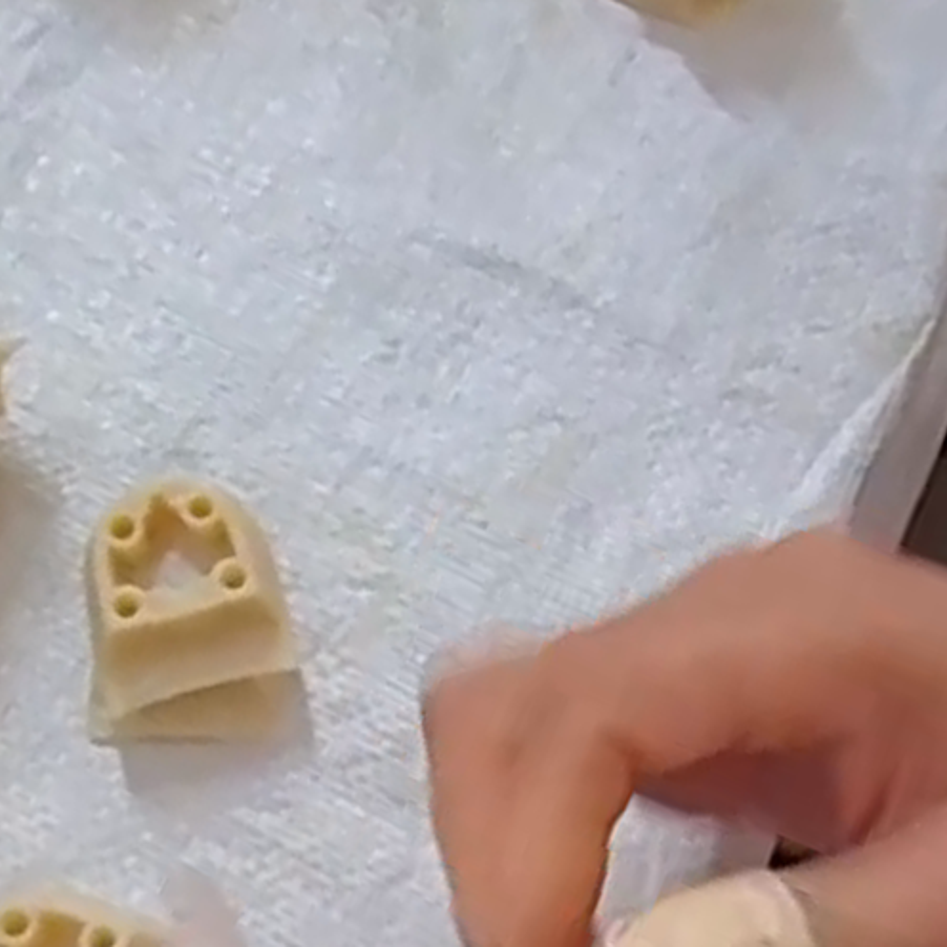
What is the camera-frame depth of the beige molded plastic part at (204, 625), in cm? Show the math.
Edge pixels: (189, 479), (189, 740)
Real span across the line of sight ≈ 5.3 cm
Span in the image = 740 - 479 = 261 px
Focal length ≈ 1510 px
Depth = focal length * real span / span in the image = 1510 * 5.3 / 261 = 30.7 cm
